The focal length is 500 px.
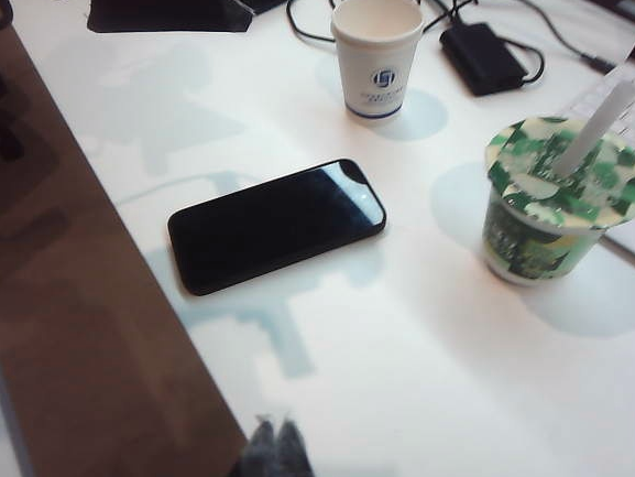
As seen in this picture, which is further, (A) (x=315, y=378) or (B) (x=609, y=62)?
(B) (x=609, y=62)

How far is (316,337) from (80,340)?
999 millimetres

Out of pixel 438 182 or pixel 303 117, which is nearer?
pixel 438 182

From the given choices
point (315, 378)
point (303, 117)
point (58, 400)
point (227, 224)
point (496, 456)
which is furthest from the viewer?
point (58, 400)

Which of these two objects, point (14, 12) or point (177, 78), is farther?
point (14, 12)

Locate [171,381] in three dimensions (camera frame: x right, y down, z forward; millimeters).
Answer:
(-319, 312, 1101)

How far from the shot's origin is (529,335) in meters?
0.33

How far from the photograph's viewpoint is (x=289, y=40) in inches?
21.85

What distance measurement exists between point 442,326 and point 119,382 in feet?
3.13

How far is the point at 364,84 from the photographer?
1.386 feet

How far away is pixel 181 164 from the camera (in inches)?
17.64

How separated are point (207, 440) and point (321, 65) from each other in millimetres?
810

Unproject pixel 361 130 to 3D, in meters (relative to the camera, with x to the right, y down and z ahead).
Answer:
(0.041, -0.100, 0.463)

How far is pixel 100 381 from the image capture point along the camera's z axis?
1104 millimetres

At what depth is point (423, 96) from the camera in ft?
1.60

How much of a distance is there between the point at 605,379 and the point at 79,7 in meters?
0.67

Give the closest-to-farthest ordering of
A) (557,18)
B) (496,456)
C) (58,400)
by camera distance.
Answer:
(496,456), (557,18), (58,400)

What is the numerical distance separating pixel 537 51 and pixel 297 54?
248 mm

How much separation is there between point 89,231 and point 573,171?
4.282 feet

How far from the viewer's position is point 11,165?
4.994 ft

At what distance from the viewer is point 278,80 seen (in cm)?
51.2

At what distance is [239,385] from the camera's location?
12.82 inches

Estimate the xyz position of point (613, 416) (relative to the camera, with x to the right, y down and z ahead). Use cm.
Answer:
(17.7, 10.7, 30.0)
